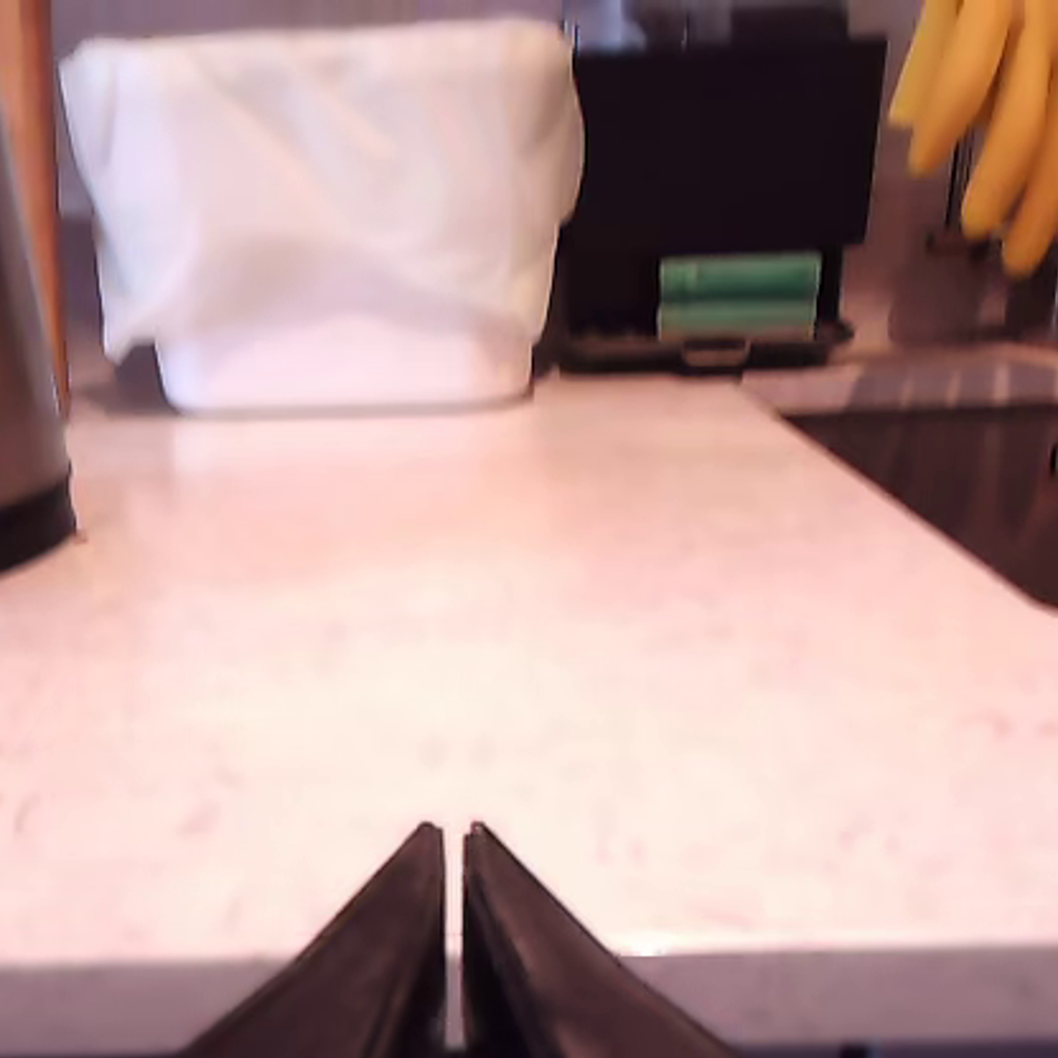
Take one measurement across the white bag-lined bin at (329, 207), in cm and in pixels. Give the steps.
True span ≈ 25.2 cm
Edges: (92, 206), (573, 206)
Span in the image = 573 − 92 = 481 px
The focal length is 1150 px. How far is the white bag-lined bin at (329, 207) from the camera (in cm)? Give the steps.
Distance = focal length × true span ÷ span in the image = 1150 × 25.2 ÷ 481 = 60.2 cm
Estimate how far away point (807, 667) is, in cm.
27.7
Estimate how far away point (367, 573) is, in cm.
35.8
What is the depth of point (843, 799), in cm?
21.8
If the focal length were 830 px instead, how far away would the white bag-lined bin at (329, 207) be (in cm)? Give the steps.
Distance = focal length × true span ÷ span in the image = 830 × 25.2 ÷ 481 = 43.5 cm
